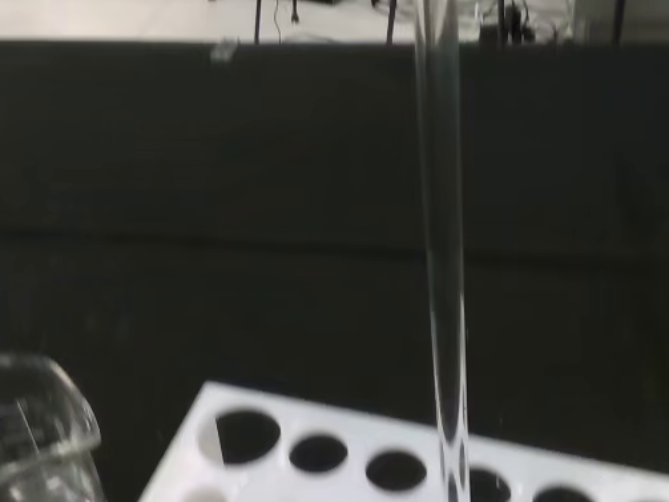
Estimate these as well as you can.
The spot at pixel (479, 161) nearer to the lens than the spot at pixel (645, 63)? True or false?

True.

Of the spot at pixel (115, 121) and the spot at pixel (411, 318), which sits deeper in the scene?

The spot at pixel (115, 121).

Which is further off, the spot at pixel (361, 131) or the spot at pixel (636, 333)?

The spot at pixel (361, 131).

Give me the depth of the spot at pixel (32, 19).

277.4 centimeters.

